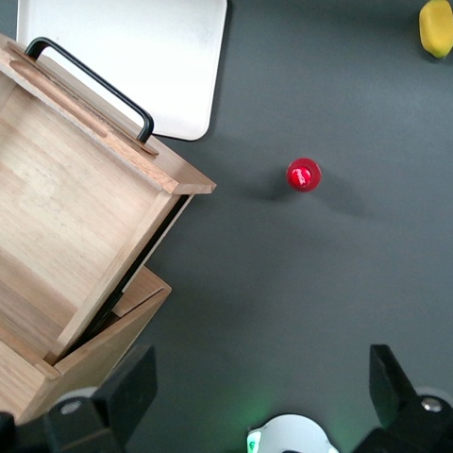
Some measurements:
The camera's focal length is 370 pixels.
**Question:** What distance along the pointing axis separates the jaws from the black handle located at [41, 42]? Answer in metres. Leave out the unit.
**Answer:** 0.279

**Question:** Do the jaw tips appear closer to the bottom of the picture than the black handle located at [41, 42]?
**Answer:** yes

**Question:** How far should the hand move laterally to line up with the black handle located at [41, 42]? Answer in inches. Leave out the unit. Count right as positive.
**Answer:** -10.3

